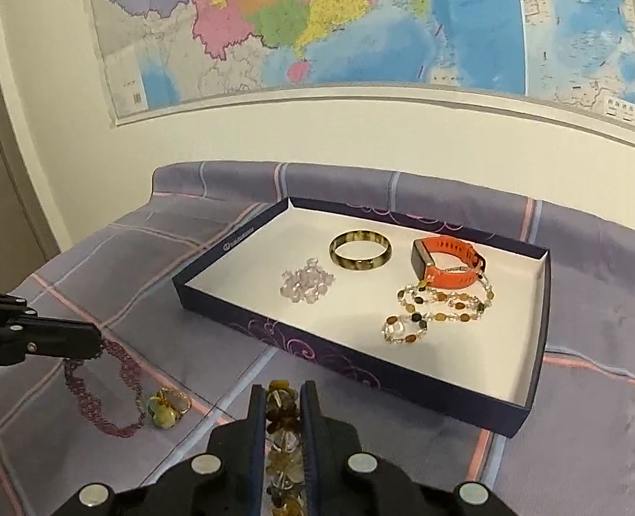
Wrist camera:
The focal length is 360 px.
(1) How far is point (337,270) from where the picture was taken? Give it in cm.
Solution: 34.2 centimetres
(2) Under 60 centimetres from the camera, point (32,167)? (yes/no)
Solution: no
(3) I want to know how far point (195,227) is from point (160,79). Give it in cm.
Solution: 33.5 centimetres
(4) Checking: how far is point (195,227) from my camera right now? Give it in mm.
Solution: 454 millimetres
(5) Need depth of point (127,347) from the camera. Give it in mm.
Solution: 279 millimetres
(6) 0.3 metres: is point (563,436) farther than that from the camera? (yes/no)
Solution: no
